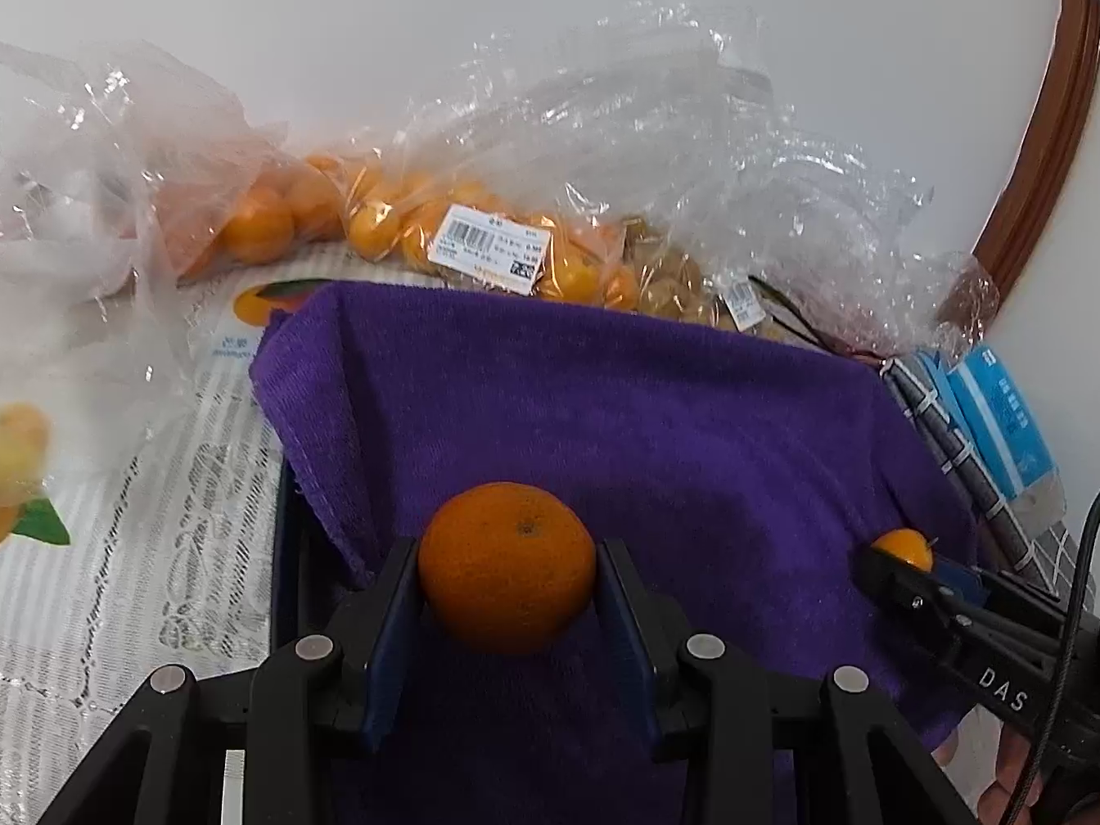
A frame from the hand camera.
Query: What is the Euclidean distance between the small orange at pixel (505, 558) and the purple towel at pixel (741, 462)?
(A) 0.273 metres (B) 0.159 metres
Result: (B)
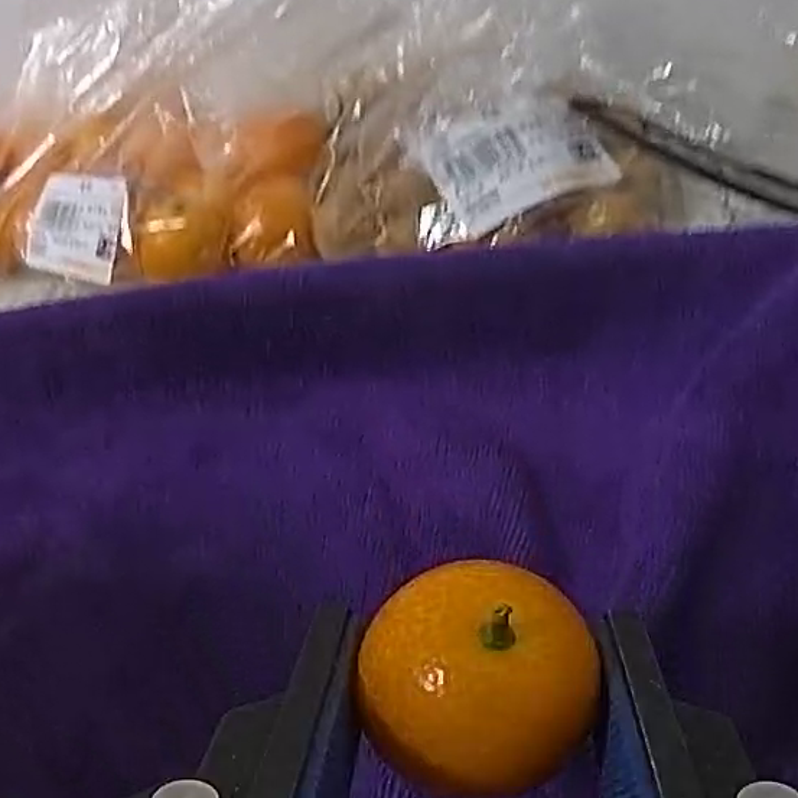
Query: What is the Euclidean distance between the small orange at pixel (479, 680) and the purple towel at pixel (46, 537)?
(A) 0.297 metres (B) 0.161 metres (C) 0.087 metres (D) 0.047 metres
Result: (B)
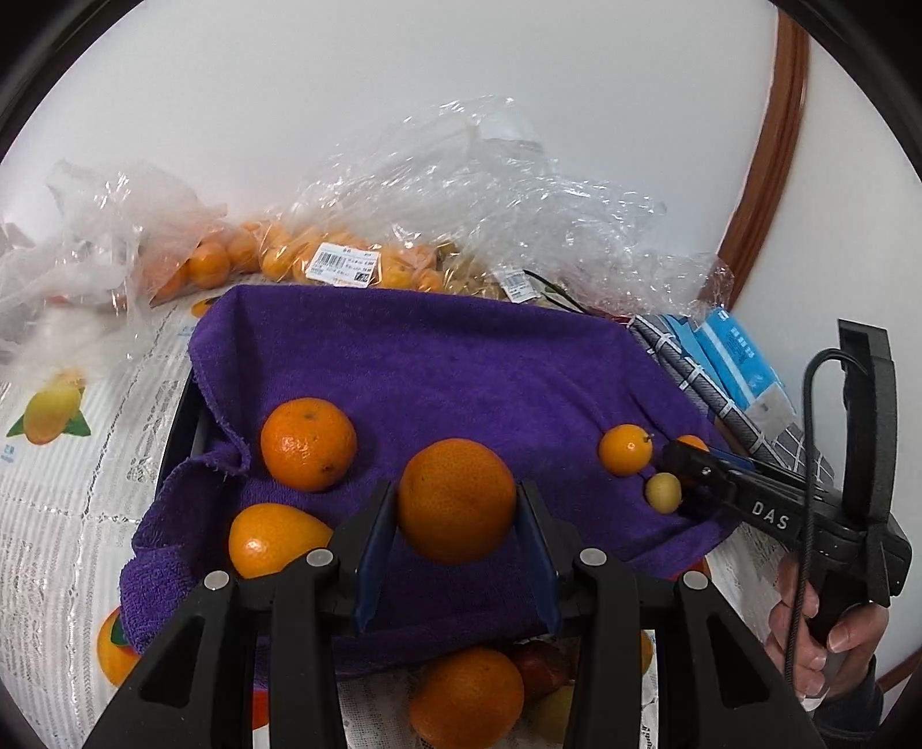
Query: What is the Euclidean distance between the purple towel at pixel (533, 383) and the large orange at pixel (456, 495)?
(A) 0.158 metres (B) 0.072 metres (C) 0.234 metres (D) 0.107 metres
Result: (A)
